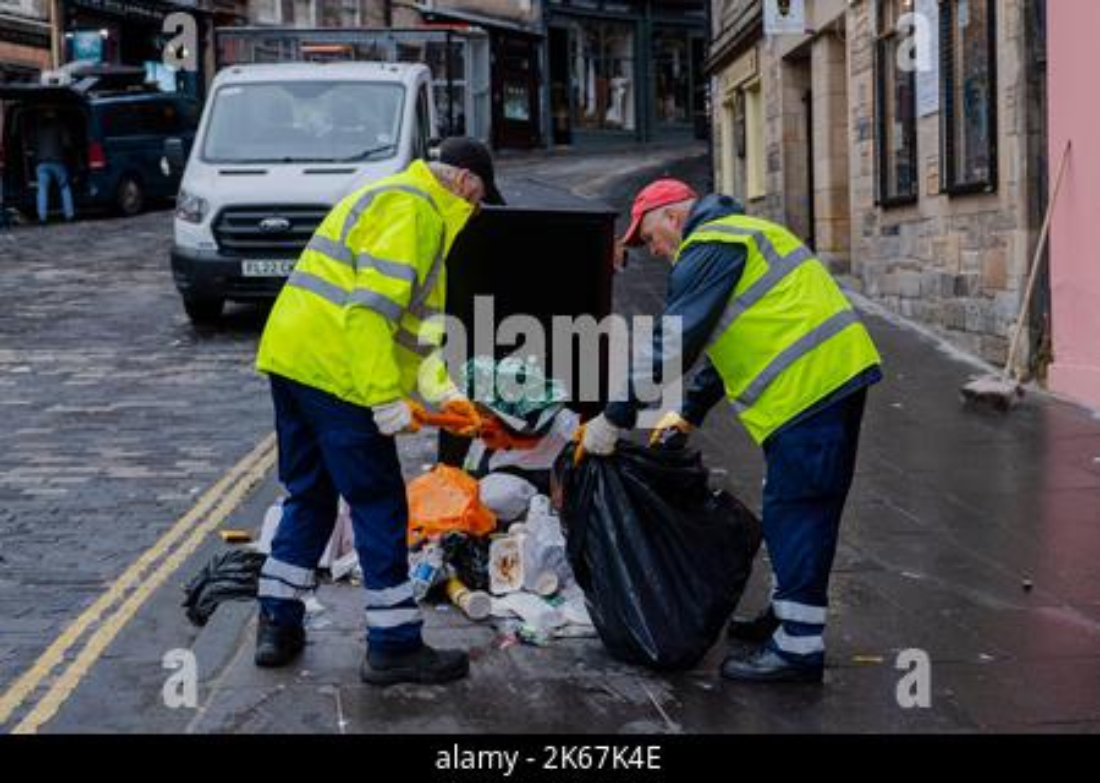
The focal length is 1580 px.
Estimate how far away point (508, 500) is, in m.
6.367
